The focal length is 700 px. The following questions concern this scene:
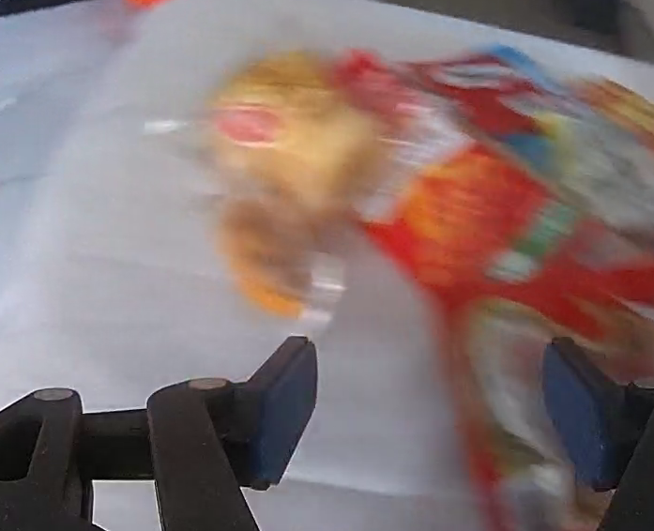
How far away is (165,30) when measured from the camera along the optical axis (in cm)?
38.9

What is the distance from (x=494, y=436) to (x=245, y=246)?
0.110m

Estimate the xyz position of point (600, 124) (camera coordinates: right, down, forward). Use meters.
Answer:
(0.130, -0.067, 0.313)

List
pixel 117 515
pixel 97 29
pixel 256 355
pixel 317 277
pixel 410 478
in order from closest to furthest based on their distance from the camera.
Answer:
pixel 117 515 < pixel 410 478 < pixel 256 355 < pixel 317 277 < pixel 97 29

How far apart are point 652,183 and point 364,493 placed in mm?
193

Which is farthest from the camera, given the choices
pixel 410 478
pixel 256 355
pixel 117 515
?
pixel 256 355

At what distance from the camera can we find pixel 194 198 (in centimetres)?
28.6

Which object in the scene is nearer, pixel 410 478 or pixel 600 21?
pixel 410 478

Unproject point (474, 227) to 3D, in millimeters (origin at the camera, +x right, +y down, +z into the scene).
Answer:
(56, -14, 264)

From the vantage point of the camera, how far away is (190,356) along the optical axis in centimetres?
22.9

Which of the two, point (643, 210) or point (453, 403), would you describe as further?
point (643, 210)

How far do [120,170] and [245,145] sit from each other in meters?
0.062

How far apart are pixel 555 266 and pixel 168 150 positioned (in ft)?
0.568

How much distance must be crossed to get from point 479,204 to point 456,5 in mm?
1761

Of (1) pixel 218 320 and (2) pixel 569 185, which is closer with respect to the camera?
(1) pixel 218 320

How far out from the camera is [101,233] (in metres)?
0.262

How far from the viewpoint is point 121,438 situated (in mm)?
95

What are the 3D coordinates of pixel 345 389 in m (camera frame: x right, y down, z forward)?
(0.006, 0.041, 0.230)

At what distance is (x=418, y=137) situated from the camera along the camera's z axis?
0.936ft

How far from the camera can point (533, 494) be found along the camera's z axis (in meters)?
0.202

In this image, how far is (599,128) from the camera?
306 millimetres

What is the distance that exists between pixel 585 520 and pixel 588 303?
0.247 feet

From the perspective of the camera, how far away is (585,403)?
0.105 m
